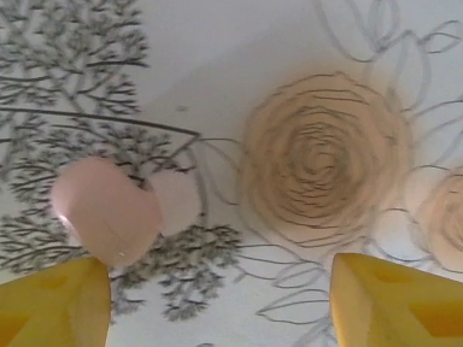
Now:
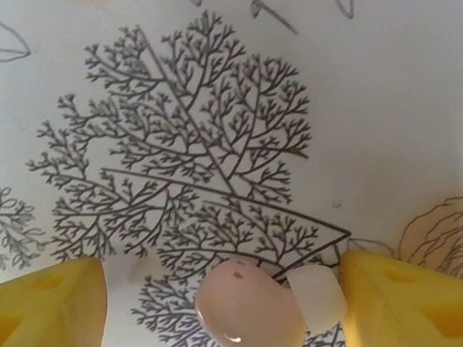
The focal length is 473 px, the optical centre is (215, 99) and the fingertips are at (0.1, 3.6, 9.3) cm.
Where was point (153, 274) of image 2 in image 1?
[10, 212]
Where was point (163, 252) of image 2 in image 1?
[16, 186]
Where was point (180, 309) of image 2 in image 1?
[44, 244]
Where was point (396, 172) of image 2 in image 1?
[230, 70]
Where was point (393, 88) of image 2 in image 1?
out of view
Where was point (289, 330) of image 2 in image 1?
[152, 228]
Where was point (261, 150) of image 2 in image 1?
[101, 65]
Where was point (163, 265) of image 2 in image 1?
[18, 200]
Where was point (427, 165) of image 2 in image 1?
[256, 60]
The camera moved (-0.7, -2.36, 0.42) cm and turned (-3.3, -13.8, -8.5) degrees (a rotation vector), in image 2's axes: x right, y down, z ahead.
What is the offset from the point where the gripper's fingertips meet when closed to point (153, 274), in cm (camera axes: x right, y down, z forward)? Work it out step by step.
Match in image 1: (10, 212)
Lens distortion: small
Corrected for the turn = (10, 212) rotated by (3.3, 13.8, 8.5) degrees = (125, 156)
Parallax in y = 156 − 274 = -118 px
Pixels from centre = 156 − 99 = 57 px
Depth = (focal length × move down − pixels from centre × move ahead) ÷ parallax = (473 × (-2.36) − 57 × 0.42) ÷ (-118) = (-1116.28 − 23.94) ÷ (-118) = -1140.22 ÷ (-118) = 9.7 cm
Right of the camera = (x − centre x) × depth ÷ focal length = (153 − 215) × 9.7 ÷ 473 = -1.3 cm
Down from the camera = (y − centre y) × depth ÷ focal length = (274 − 99) × 9.7 ÷ 473 = 3.6 cm
From the fingertips = (right, down, depth) − fingertips = (-1.3, 3.6, 9.7) − (0.1, 3.6, 9.3) = (-1.4, 0.0, 0.4) cm
Between the fingers? yes
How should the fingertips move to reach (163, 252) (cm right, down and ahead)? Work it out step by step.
Match in image 1: (16, 186)
Lens distortion: small
Corrected for the turn = (16, 186) rotated by (3.3, 13.8, 8.5) degrees = (133, 133)
Parallax in y = 133 − 252 = -119 px
Pixels from centre = 133 − 99 = 34 px
Depth = (focal length × move down − pixels from centre × move ahead) ÷ parallax = (473 × (-2.36) − 34 × 0.42) ÷ (-119) = (-1116.28 − 14.28) ÷ (-119) = -1130.56 ÷ (-119) = 9.5 cm
Right of the camera = (x − centre x) × depth ÷ focal length = (163 − 215) × 9.5 ÷ 473 = -1.0 cm
Down from the camera = (y − centre y) × depth ÷ focal length = (252 − 99) × 9.5 ÷ 473 = 3.1 cm
From the fingertips = (right, down, depth) − fingertips = (-1.0, 3.1, 9.5) − (0.1, 3.6, 9.3) = (-1.1, -0.5, 0.2) cm
Between the fingers? yes
